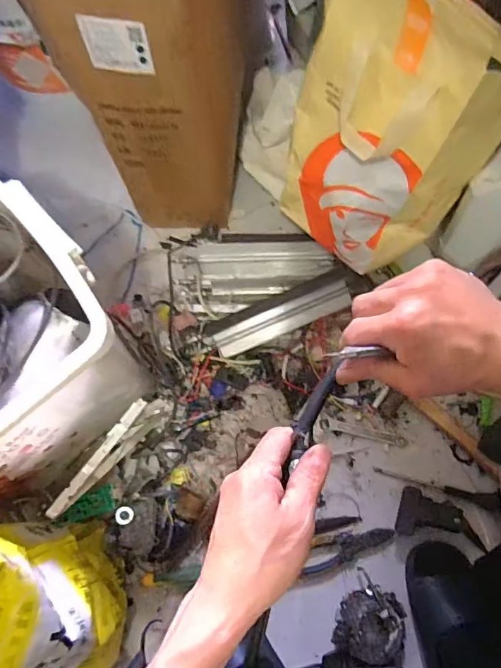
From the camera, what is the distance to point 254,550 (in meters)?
0.257

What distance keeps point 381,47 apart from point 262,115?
0.451 meters

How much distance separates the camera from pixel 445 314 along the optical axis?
0.889ft

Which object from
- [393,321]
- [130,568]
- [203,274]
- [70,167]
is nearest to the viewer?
[393,321]

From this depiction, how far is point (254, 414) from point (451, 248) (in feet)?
1.495

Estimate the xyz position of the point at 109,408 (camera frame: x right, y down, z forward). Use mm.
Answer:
(-235, 137, 793)

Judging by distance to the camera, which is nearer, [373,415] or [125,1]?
[125,1]

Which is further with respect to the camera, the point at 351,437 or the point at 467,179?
the point at 351,437

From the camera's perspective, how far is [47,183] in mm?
1139

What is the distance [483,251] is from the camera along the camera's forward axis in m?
0.684

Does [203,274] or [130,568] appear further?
[203,274]

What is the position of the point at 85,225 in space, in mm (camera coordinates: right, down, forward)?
(-318, -207, 975)

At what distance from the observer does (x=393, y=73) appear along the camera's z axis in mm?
559

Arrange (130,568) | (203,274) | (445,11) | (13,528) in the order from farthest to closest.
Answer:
(203,274) → (130,568) → (13,528) → (445,11)

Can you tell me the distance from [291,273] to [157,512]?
0.485 m

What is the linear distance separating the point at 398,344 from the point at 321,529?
21.34 inches

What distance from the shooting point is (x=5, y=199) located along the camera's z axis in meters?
0.613

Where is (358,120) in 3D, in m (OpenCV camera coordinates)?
(0.148, -0.274, 0.598)

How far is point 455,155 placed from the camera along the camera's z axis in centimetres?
58.2

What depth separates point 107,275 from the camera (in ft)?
3.275

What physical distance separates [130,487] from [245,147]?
0.703 meters

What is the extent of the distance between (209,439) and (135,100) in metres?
0.535

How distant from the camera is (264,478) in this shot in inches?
11.13
